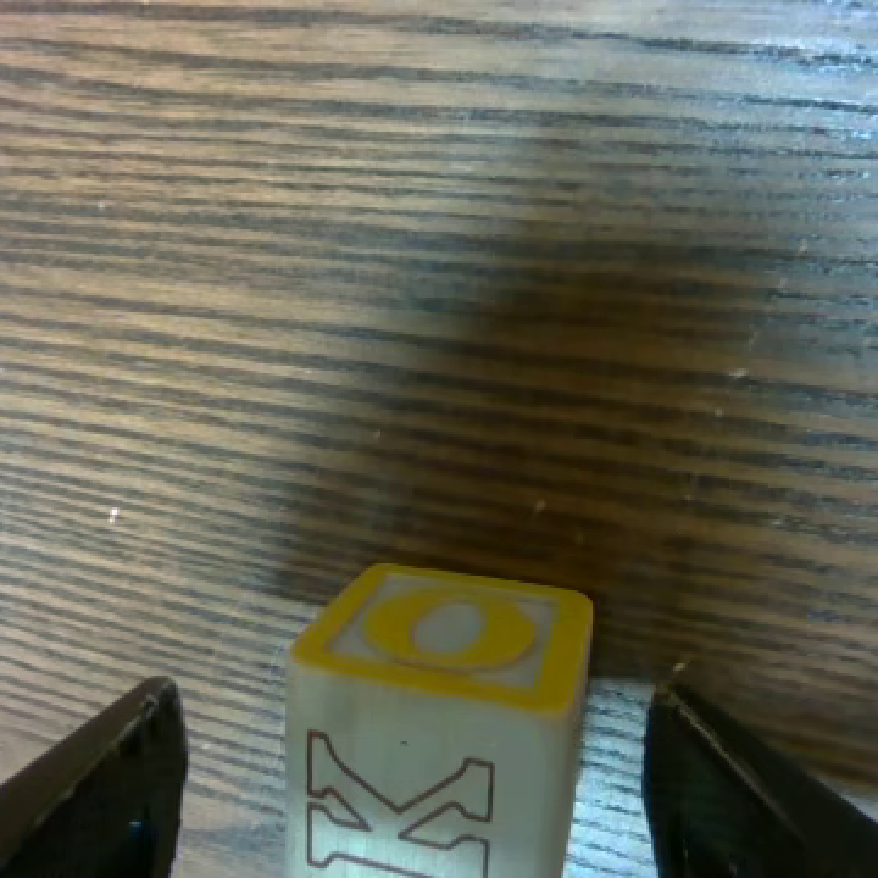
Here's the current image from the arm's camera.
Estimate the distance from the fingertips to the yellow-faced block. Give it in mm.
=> approx 17 mm
